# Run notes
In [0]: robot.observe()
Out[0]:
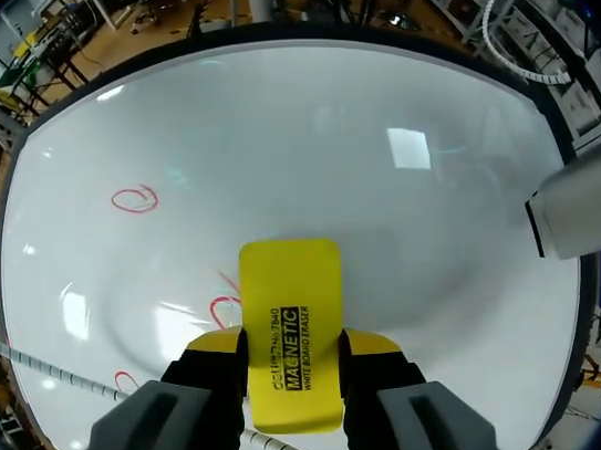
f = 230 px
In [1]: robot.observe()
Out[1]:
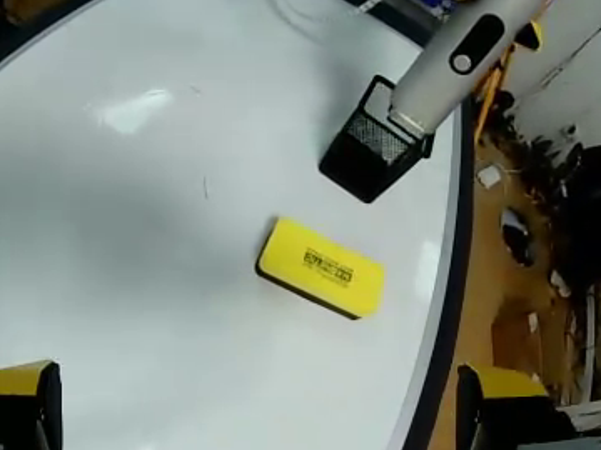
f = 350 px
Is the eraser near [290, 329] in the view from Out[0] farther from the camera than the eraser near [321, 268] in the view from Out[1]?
No.
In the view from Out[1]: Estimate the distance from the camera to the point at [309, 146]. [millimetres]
382 millimetres.
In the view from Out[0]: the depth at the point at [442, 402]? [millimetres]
41 millimetres.
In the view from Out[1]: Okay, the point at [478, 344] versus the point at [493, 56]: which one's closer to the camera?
The point at [493, 56].
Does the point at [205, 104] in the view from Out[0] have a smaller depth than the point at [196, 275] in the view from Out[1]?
Yes.
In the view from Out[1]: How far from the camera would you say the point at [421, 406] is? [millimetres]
300 millimetres.
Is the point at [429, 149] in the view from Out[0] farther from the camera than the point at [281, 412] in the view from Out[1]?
No.
